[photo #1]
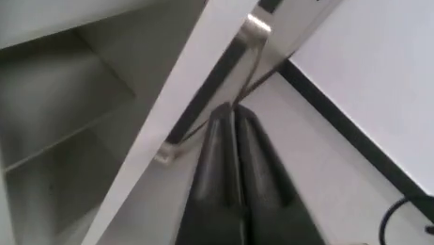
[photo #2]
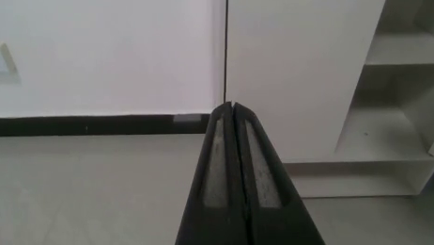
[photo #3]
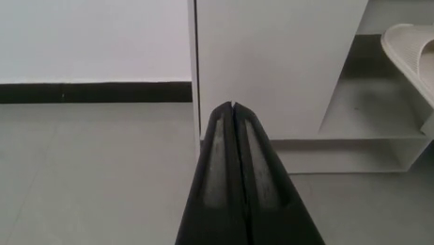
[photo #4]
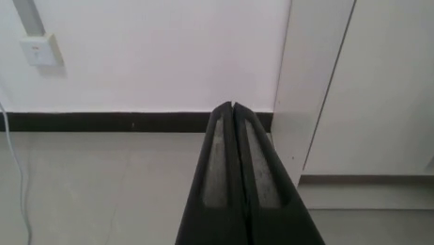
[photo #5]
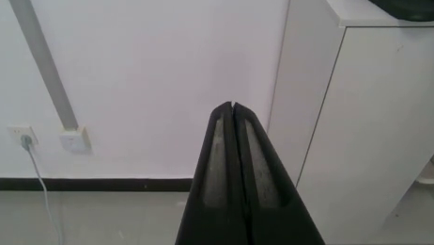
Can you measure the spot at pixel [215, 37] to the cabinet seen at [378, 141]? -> 1.2 feet
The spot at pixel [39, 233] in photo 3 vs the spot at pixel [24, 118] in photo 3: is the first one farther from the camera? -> no
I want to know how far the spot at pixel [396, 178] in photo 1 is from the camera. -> 3.9 feet
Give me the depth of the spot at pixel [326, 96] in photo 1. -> 4.1 feet
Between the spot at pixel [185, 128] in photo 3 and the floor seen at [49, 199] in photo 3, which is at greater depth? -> the spot at pixel [185, 128] in photo 3
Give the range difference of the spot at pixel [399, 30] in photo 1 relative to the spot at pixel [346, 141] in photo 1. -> -0.6 feet
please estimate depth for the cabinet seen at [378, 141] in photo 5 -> 1.7 feet
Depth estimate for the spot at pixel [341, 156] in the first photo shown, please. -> 4.0 feet
